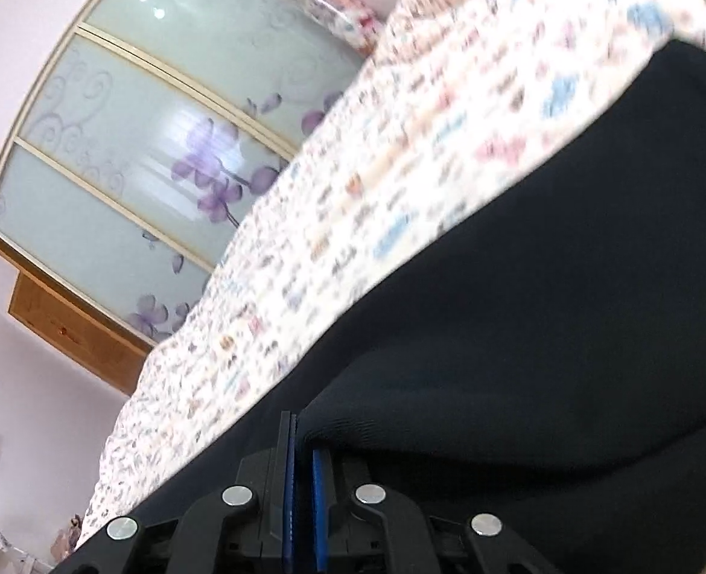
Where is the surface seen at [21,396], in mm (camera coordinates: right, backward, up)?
(-2731, -2064, -838)

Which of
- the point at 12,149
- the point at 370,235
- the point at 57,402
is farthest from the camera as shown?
the point at 57,402

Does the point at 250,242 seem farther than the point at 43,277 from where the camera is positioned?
No

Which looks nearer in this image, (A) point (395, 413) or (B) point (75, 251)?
(A) point (395, 413)

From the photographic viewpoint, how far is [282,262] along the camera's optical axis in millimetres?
500

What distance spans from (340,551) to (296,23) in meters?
2.355

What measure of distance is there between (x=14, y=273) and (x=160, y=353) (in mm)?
2677

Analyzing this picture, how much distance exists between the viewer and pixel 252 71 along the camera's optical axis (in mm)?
1833

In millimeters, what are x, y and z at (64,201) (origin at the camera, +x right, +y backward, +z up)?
(-1838, -1841, 623)

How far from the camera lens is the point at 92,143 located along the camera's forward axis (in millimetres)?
1761

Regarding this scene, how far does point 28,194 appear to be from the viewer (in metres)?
1.746

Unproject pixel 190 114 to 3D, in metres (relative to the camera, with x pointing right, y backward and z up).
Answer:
(-0.899, -1.856, 1.037)

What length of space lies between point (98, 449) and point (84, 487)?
0.432 metres

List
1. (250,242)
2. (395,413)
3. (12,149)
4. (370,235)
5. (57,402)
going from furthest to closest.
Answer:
(57,402), (12,149), (250,242), (370,235), (395,413)

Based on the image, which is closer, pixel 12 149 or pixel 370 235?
pixel 370 235

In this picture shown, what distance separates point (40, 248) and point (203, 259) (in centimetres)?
125.9

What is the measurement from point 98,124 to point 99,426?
2508mm

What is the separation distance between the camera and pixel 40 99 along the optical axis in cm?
153.5

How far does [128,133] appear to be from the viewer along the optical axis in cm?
180.3

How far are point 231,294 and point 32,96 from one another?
7.384 ft

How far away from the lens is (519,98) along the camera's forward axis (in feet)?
0.812

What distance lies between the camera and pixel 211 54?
1743mm

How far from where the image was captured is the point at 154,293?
2.213 m
